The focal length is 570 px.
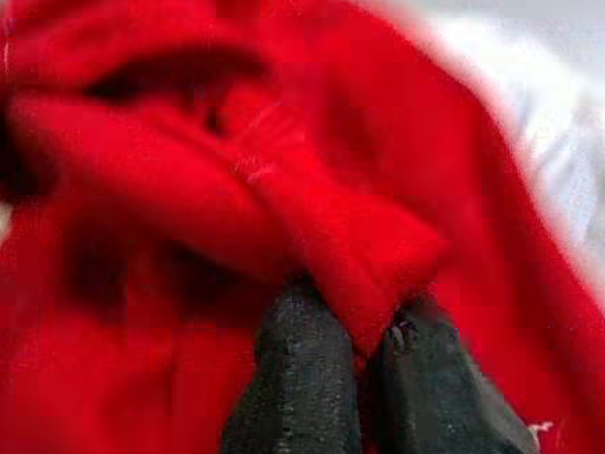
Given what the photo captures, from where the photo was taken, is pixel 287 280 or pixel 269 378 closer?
pixel 269 378

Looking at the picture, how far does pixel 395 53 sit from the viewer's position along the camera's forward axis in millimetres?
190

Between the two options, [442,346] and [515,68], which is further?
[515,68]

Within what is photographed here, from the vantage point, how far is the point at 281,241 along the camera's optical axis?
0.092m

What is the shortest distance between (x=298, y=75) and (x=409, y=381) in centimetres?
13.0

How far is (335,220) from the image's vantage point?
8.5 cm

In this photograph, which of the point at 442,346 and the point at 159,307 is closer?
the point at 442,346

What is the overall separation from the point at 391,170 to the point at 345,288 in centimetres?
8.9

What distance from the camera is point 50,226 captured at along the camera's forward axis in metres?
0.146

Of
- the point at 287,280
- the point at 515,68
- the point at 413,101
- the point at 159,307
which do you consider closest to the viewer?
the point at 287,280

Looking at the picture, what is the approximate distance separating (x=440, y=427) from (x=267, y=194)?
1.92 inches

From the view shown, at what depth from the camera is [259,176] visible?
0.328 ft

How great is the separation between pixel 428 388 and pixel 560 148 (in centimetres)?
15.9

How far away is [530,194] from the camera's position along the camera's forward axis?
15.4cm

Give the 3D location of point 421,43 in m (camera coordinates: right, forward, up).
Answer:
(0.041, 0.196, 0.063)

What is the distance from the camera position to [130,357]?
4.91 inches

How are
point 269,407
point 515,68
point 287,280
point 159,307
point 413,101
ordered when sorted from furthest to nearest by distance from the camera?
point 515,68 → point 413,101 → point 159,307 → point 287,280 → point 269,407

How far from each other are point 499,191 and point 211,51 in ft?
0.295

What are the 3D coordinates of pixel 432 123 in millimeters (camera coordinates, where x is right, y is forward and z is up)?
(40, 172, 31)

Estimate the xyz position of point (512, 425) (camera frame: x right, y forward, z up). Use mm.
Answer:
(24, 62, -23)

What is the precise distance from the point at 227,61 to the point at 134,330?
82 mm

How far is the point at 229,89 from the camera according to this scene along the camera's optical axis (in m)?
0.160

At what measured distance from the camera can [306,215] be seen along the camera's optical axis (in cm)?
8.6
